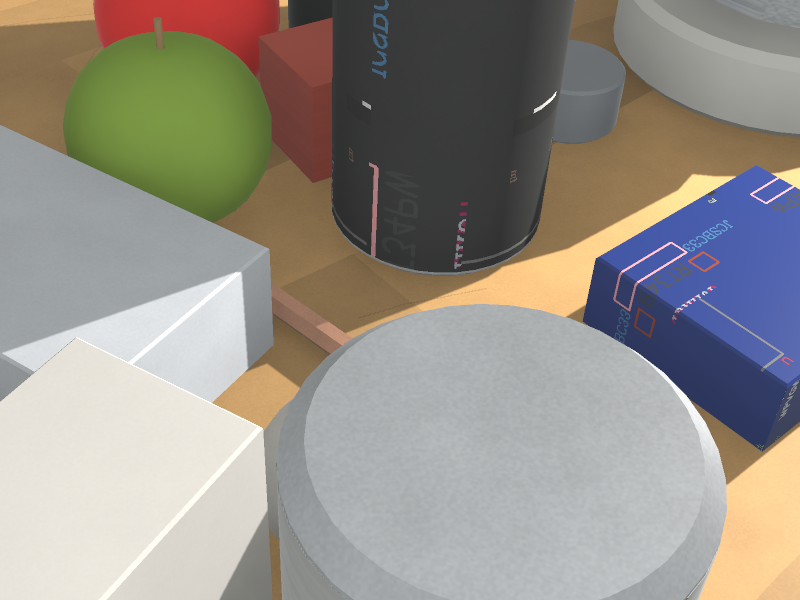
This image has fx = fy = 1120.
Estimate how far from the lens the box seen at 715,302 is. Answer in millimeters. A rough figure will do.

331

Who's closer to the camera, the point at 767,557 or the point at 417,251?

point at 767,557

what is distance between the point at 417,251 and the box seen at 715,302
Answer in millimeters. A rough figure will do.

96

Check: the point at 640,286 nearer than 200 mm to camera?

Nope.

At what distance from the camera does the point at 123,134 appear? Answer in millimeters. A rough figure will do.

346

